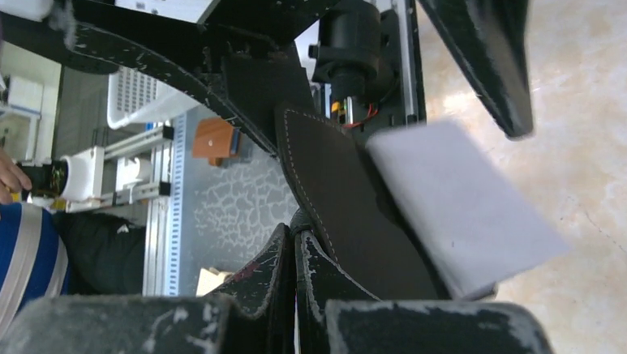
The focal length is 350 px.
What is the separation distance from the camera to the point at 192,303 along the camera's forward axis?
0.033 meters

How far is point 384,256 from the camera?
14.6 cm

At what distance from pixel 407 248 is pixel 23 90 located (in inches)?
190.38

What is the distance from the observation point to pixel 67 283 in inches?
33.77

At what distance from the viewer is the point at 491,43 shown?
92 millimetres

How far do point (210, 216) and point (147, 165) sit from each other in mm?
262

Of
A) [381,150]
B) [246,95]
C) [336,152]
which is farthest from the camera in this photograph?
[381,150]

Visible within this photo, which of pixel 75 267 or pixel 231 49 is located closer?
pixel 231 49

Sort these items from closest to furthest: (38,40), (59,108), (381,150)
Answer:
(381,150) < (38,40) < (59,108)

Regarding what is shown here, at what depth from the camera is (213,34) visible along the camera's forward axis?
150mm

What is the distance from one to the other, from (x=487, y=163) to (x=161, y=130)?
683mm

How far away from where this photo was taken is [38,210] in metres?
0.860

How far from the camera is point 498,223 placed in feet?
0.559

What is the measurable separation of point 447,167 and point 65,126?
415.9 cm

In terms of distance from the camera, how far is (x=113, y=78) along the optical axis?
71.9 cm

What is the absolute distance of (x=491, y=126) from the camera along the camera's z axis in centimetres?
38.6

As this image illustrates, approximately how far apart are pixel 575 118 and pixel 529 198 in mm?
87

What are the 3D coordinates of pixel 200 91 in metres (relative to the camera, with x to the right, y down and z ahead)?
(-0.047, -0.036, 0.146)

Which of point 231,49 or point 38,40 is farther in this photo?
point 38,40

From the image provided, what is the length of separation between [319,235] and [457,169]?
9.6 centimetres

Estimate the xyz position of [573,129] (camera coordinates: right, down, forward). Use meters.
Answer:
(0.251, -0.046, 0.343)

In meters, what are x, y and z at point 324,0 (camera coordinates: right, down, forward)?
(0.005, -0.077, 0.154)

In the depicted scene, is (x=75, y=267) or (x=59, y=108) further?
(x=59, y=108)
